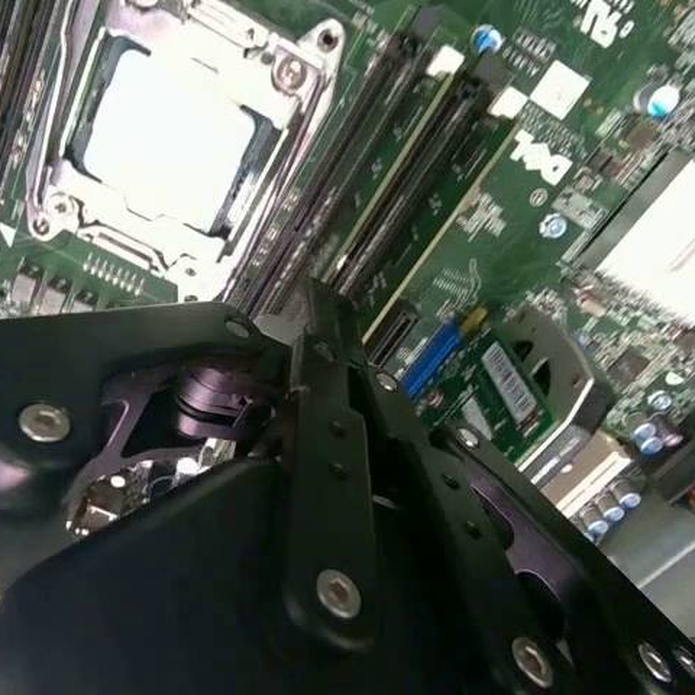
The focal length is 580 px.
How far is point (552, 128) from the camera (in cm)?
17.3
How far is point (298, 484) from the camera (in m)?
0.08
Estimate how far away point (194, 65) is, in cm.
16.1
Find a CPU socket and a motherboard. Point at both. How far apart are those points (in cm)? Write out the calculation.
CPU socket: pixel (193, 109), depth ≈ 16.7 cm
Motherboard: pixel (508, 174), depth ≈ 18.0 cm
Gap in the image plane ≈ 9.9 cm
Depth gap = 18.0 - 16.7 = 1.3 cm
Straight-line distance = sqrt(gap in the image plane^2 + depth gap^2) = sqrt(9.9^2 + 1.3^2) = 10.0 cm
